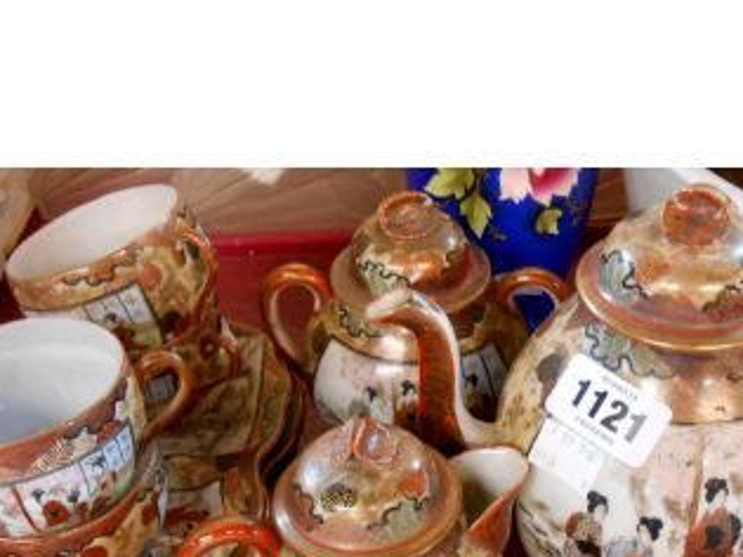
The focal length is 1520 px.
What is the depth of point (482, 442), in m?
0.54
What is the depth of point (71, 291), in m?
0.56
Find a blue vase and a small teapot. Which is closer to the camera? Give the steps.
Blue vase: pixel (517, 218), depth: about 64.7 cm
Small teapot: pixel (680, 411), depth: about 48.0 cm
Compare the depths: 48.0 < 64.7
Closer: small teapot
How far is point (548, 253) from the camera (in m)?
0.67
